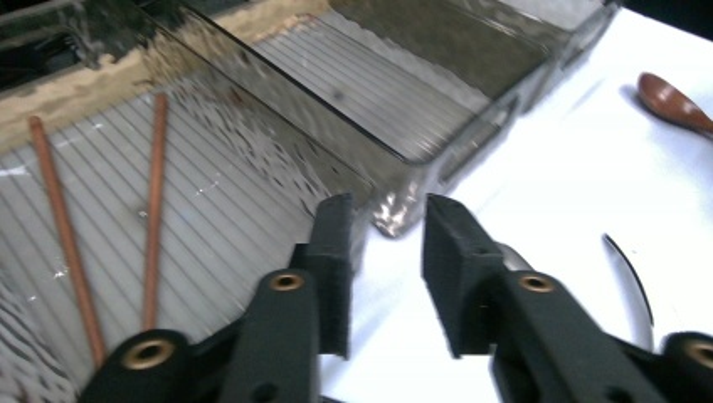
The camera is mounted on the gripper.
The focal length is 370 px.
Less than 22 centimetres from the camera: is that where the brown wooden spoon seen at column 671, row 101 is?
No

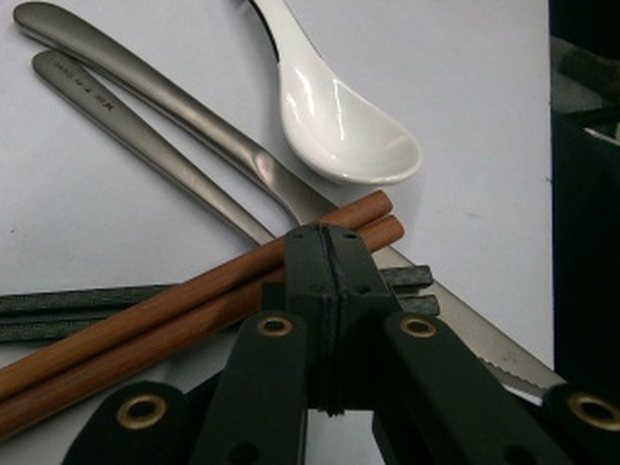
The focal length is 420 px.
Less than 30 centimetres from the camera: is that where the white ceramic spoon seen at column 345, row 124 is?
Yes

